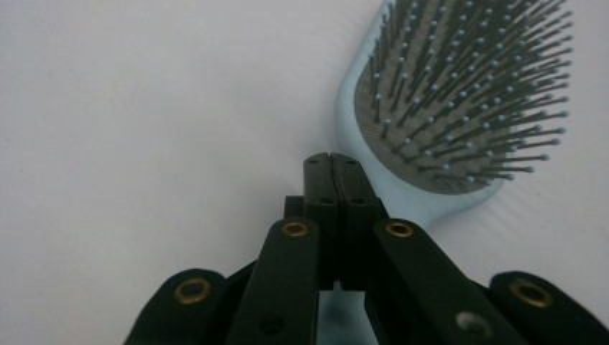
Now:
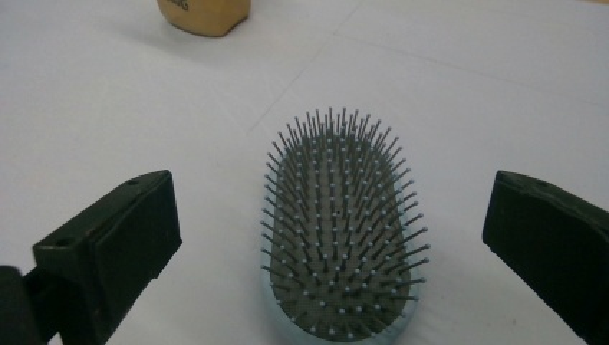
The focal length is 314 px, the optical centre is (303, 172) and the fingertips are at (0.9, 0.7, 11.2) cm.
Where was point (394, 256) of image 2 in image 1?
[509, 121]
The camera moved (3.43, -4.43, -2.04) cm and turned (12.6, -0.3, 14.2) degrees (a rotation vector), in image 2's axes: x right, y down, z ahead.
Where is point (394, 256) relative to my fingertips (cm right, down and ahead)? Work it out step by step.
Match in image 1: (509, 121)
Lens distortion: small
Corrected for the turn = (509, 121) rotated by (-12.6, 0.3, -14.2) degrees = (496, 142)
Parallax in y = 142 - 256 = -114 px
Pixels from centre = 142 - 172 = -30 px
Depth = (focal length * move down - pixels from centre * move ahead) / parallax = (314 * (-4.43) - (-30) * (-2.04)) / (-114) = (-1391.02 - 61.2) / (-114) = -1452.22 / (-114) = 12.7 cm
Right of the camera = (x - centre x) * depth / focal length = (394 - 303) * 12.7 / 314 = 3.7 cm
Down from the camera = (y - centre y) * depth / focal length = (256 - 172) * 12.7 / 314 = 3.4 cm
Offset = (right, down, depth) - fingertips = (3.7, 3.4, 12.7) - (0.9, 0.7, 11.2) = (2.8, 2.7, 1.5) cm
Between the fingers? no
